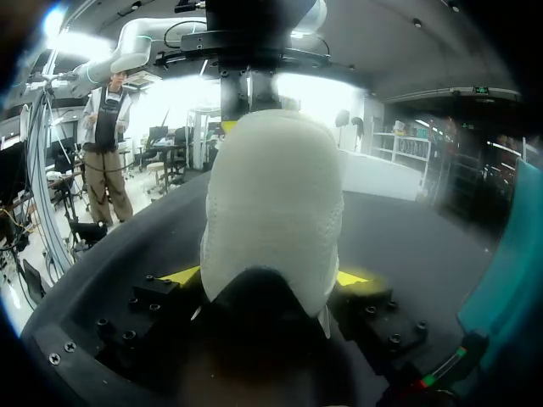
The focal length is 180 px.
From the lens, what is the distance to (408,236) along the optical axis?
221 mm

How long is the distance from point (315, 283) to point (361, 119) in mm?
5343

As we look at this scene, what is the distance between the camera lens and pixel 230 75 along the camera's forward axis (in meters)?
0.11

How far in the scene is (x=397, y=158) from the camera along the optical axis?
3187mm

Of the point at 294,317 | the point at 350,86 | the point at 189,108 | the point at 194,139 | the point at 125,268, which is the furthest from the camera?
the point at 350,86

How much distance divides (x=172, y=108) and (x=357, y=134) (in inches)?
199.07

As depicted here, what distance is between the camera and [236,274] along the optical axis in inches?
2.57

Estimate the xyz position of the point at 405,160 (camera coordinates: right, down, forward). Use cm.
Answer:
(307.4, -98.4, 294.9)

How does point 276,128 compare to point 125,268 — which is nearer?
point 276,128

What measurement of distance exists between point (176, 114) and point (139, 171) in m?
1.75

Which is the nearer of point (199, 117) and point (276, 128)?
point (276, 128)

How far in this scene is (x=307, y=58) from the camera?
0.369 feet

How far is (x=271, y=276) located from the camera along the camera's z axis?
0.204ft

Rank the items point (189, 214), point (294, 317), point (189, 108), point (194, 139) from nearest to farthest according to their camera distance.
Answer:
point (294, 317)
point (189, 214)
point (189, 108)
point (194, 139)

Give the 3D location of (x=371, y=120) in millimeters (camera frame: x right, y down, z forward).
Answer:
(3061, -2461, 4122)

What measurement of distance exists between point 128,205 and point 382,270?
2.07 m

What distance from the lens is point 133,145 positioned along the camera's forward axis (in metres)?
3.86

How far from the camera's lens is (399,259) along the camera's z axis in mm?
169

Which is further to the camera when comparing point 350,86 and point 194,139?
point 350,86

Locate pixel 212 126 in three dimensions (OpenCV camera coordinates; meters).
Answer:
(-1.220, -1.808, 3.710)

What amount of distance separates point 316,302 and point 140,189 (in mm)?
3347

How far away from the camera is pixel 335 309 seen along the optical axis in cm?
7.6

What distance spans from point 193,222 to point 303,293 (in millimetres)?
194
